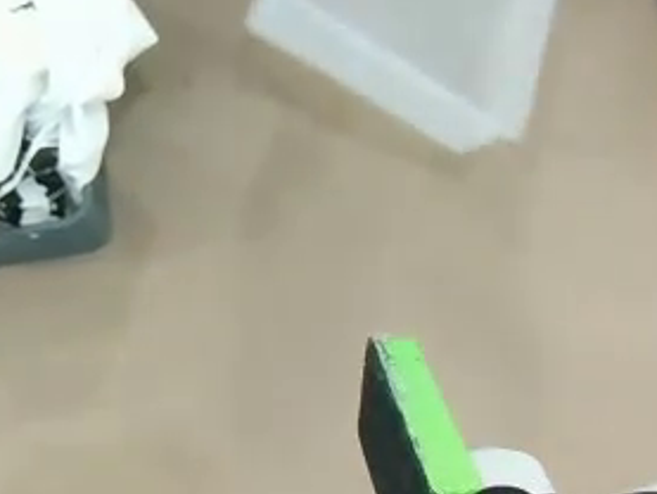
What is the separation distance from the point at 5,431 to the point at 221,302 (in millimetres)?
207

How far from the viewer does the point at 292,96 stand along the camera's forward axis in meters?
0.739

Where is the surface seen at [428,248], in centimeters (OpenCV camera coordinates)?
(8.3, 0.2, 71.4)

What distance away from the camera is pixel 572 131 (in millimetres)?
741

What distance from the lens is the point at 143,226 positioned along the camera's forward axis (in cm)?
70.8

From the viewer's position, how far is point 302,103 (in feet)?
2.420

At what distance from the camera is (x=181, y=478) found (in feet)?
2.183

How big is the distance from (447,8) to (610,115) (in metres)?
0.184

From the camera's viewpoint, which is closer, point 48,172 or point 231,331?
point 48,172

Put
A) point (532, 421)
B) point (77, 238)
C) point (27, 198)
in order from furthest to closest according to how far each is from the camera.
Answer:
point (532, 421) → point (77, 238) → point (27, 198)

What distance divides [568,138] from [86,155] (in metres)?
0.414

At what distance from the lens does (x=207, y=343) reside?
0.690m

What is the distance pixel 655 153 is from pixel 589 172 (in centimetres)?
7.0

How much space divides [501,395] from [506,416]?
0.018m

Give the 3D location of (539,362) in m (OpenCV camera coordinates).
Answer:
(0.175, 0.095, 0.697)

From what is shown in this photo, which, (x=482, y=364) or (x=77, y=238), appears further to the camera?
(x=482, y=364)

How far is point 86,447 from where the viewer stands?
0.667m

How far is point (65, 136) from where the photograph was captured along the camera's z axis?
56.3 centimetres

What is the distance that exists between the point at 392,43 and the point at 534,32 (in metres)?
0.114

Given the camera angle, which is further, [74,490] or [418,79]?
[74,490]

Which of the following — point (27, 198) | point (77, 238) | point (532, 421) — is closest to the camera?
point (27, 198)

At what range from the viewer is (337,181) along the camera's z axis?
2.372 feet

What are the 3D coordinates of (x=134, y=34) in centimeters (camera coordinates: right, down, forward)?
(-13.6, -15.1, 59.1)
